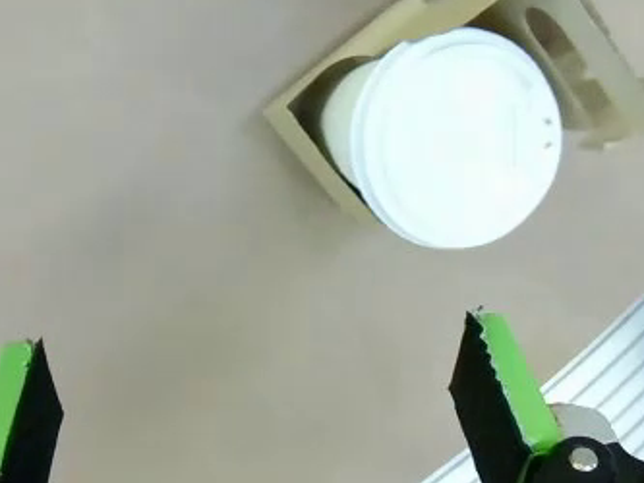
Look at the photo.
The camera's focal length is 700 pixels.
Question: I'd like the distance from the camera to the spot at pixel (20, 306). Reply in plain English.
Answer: Around 41.3 centimetres.

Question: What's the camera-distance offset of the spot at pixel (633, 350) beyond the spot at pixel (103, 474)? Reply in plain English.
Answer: The gap is 24.9 centimetres.

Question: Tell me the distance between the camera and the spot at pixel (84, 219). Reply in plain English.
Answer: The camera is 41.4 centimetres from the spot at pixel (84, 219).

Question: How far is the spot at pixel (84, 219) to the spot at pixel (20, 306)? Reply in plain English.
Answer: Around 7.1 centimetres, point to point.

